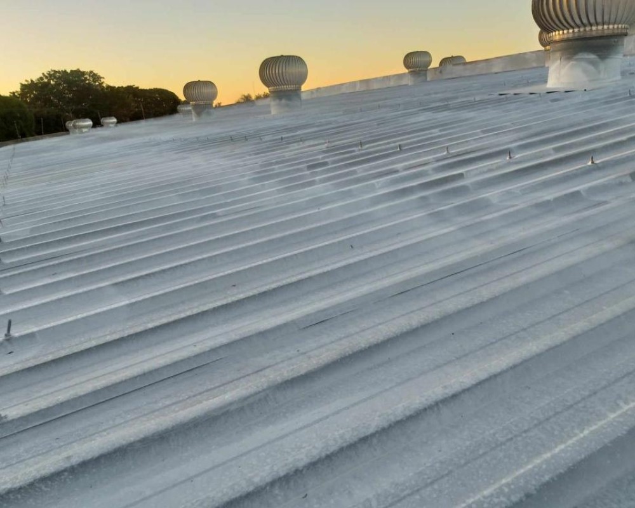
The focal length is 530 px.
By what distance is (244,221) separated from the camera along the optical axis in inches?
161

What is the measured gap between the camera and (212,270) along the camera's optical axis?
3184 millimetres

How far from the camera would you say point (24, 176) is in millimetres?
8969

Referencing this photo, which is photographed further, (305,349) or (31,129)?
(31,129)

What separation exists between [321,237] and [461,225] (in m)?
0.89

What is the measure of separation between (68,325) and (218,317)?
77 cm

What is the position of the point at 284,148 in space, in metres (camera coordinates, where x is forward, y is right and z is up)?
(7.40, -0.46, 1.47)

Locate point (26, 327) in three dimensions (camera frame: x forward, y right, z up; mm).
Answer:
(2707, -1478, -376)

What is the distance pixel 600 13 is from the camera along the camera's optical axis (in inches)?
339

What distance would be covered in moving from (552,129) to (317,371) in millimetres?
4696

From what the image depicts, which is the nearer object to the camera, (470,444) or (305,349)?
(470,444)

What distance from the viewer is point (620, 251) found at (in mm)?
2721

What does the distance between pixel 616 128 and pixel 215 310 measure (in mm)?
4534

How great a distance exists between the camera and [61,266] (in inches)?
143

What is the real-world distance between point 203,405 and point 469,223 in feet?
6.94

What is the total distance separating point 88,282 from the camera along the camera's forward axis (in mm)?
3264

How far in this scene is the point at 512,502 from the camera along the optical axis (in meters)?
1.43

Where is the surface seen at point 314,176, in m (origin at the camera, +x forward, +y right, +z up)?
(5.22, -0.03, 0.76)

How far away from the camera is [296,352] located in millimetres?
2213

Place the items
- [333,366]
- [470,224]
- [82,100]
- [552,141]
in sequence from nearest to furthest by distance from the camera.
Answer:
1. [333,366]
2. [470,224]
3. [552,141]
4. [82,100]

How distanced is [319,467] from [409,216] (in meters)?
2.32

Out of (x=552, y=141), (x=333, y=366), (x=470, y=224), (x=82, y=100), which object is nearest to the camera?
(x=333, y=366)

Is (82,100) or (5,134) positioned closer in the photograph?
(5,134)
